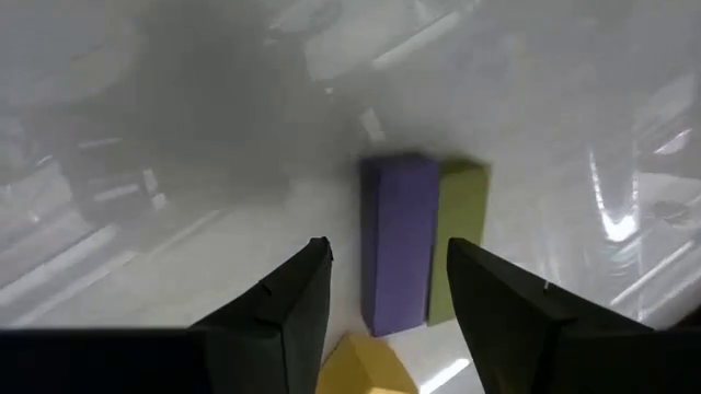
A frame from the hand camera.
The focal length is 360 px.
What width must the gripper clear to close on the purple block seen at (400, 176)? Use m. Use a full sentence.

For the purple block seen at (400, 176), the width is 0.027 m.

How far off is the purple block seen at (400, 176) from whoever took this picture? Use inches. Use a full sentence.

In this image, the depth of the purple block seen at (400, 176) is roughly 4.9 in.

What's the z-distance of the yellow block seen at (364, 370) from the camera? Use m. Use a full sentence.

The z-distance from the camera to the yellow block seen at (364, 370) is 0.147 m.

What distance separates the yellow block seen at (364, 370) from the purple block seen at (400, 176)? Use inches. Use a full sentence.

In the real scene, the yellow block seen at (364, 370) and the purple block seen at (400, 176) are separated by 3.2 in, point to point.

